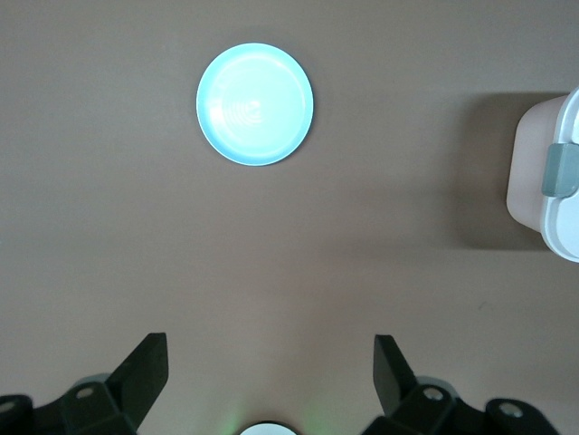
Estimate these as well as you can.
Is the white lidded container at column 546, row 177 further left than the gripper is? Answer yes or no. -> no
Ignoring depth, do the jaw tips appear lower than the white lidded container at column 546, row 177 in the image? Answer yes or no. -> Yes.
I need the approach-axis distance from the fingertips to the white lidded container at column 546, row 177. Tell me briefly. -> Something like 11.0 inches.
